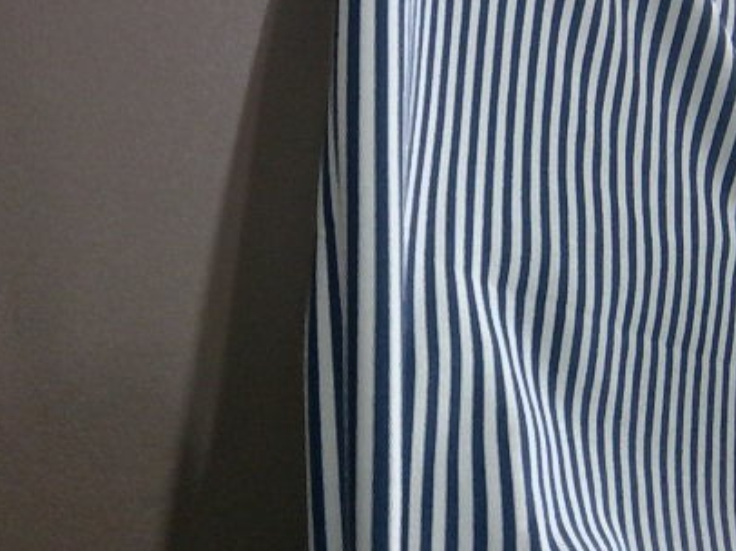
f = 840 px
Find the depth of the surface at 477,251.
approx. 0.213 m
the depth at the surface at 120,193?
approx. 0.173 m
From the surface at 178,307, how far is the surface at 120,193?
approx. 0.027 m
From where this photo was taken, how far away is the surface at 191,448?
approx. 0.173 m
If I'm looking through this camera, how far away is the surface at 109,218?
approx. 0.171 m
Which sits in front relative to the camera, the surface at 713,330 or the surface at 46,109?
the surface at 46,109
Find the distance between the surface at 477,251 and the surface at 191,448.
approx. 0.086 m
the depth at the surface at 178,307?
approx. 0.176 m
